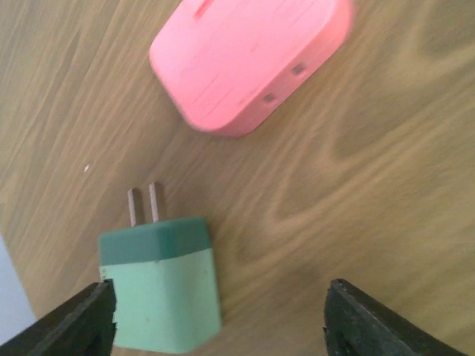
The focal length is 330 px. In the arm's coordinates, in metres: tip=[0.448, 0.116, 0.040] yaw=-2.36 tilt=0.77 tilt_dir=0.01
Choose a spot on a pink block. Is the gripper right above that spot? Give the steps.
Pink block: pixel (239, 45)
Spot straight below the gripper: (261, 283)
Offset right in the image ≈ 0.003 m
Offset up in the image ≈ 0.080 m
Image right, in the arm's axes = (cos(yaw), sin(yaw)) = (cos(-2.36), sin(-2.36)) = (-0.710, -0.704)
Image up, in the arm's axes = (-sin(yaw), cos(yaw)) = (0.704, -0.710)
Move = offset right × image right + offset up × image up = 0.003 × (-0.710, -0.704) + 0.080 × (0.704, -0.710) = (0.054, -0.059) m
Goal = tip + move = (0.448, 0.116) + (0.054, -0.059) = (0.502, 0.057) m
Distance to move = √(0.054² + (-0.059)²) = 0.080 m
Lined up (within 0.02 m)? 0.080 ≥ 0.02, so no
